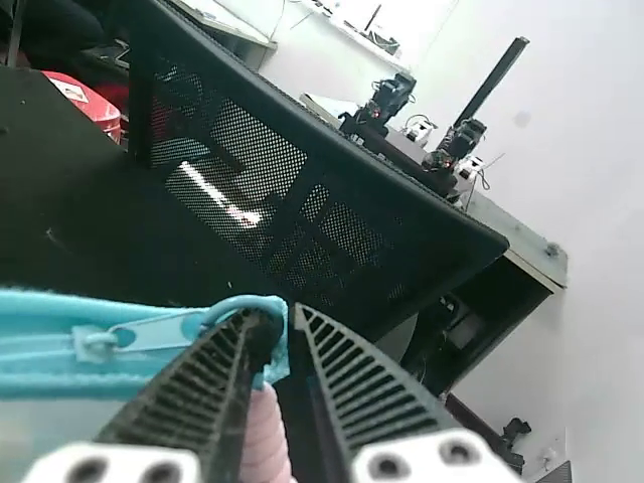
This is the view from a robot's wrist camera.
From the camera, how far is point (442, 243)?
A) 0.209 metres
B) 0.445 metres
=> B
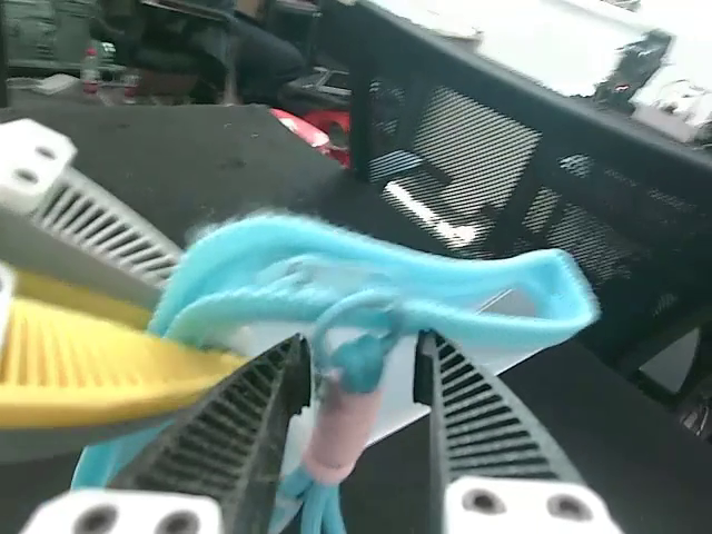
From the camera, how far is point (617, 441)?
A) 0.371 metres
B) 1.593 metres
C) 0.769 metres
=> A
